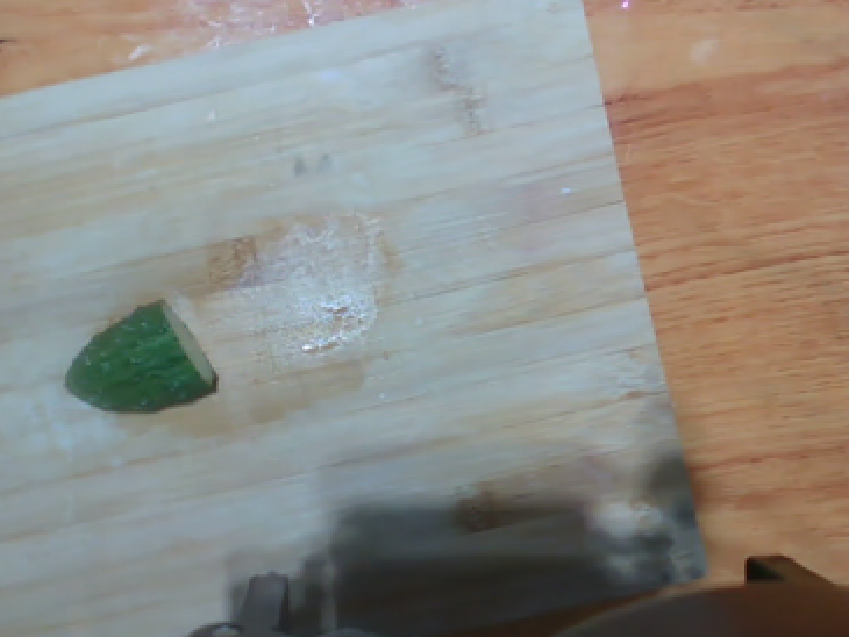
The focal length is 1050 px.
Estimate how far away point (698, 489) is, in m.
0.42
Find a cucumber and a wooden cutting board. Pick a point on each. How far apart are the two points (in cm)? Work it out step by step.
Cucumber: pixel (140, 359), depth ~ 37.4 cm
Wooden cutting board: pixel (454, 189), depth ~ 40.8 cm
Offset in the image plane ~ 13.3 cm
Depth offset = 40.8 - 37.4 = 3.4 cm
Straight-line distance = sqrt(offset in the image plane**2 + depth offset**2) = sqrt(13.3**2 + 3.4**2) = 13.7 cm
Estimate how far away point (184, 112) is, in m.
0.41
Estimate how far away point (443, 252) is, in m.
0.41
